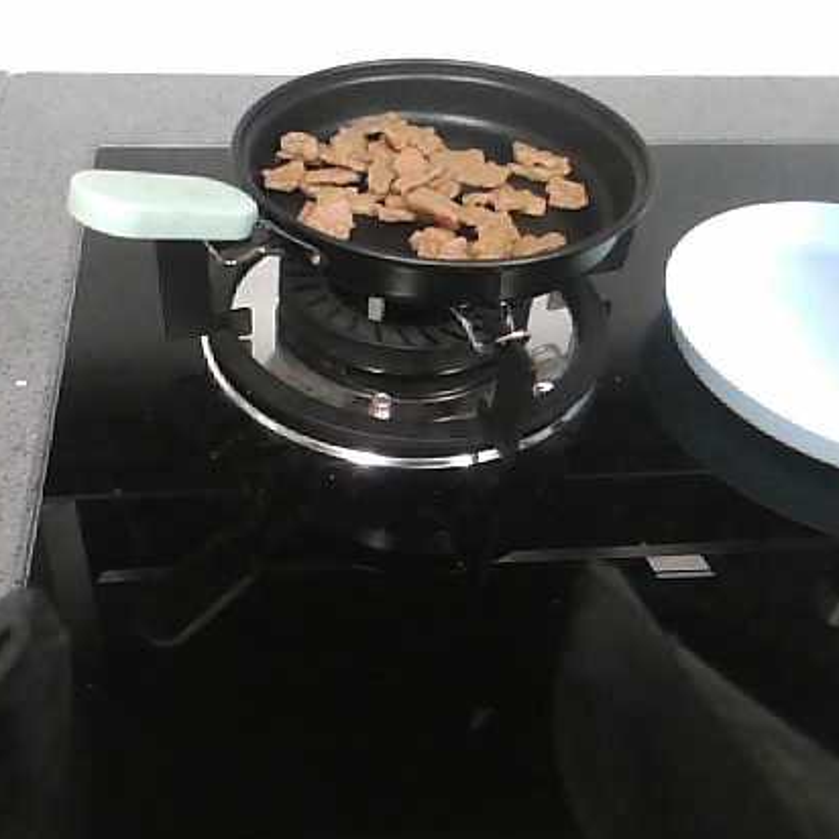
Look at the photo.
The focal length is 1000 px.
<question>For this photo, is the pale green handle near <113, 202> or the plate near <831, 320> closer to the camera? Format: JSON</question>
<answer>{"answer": "pale green handle"}</answer>
